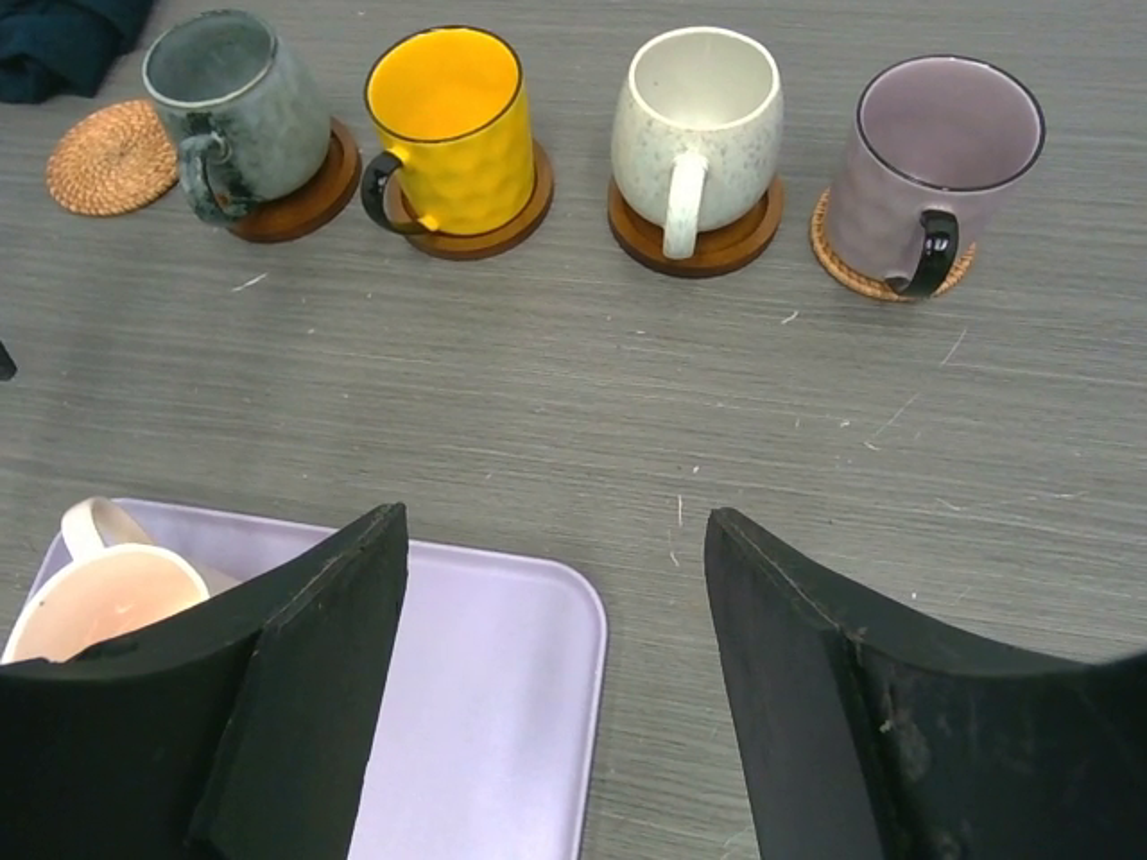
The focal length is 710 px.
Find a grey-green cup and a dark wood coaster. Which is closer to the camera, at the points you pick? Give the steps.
Grey-green cup: pixel (230, 110), depth ≈ 39.2 cm
Dark wood coaster: pixel (301, 194), depth ≈ 46.6 cm
Comparison: 39.2 < 46.6
Closer to the camera: grey-green cup
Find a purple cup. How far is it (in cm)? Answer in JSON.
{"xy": [932, 162], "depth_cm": 39.0}
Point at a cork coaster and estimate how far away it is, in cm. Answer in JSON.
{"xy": [859, 282], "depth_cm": 41.2}
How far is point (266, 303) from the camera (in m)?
0.450
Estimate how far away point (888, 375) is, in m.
0.395
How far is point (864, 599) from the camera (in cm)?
9.4
